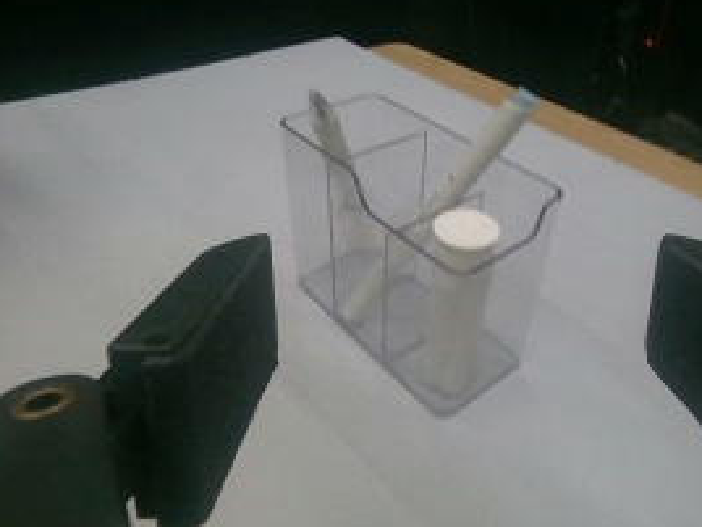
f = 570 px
**Does a 51 mm opening suffice to grasp the short white cylinder across its width? Write 1 for yes and 0 for no.**
1

**how long the short white cylinder in real life
[millimeters]**
About 82 mm.

**distance camera the white pen-like stick at pixel x=509, y=119
[millimeters]**
About 237 mm.

